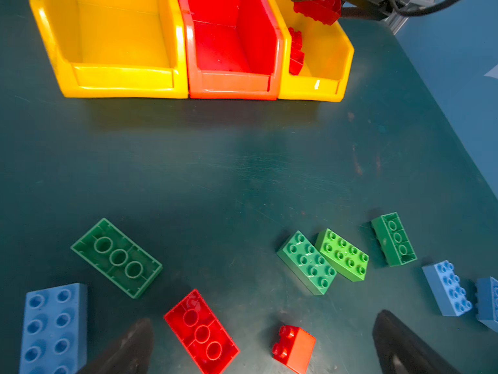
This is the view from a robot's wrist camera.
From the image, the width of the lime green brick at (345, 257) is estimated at 3.5 cm.
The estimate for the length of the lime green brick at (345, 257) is 6.8 cm.
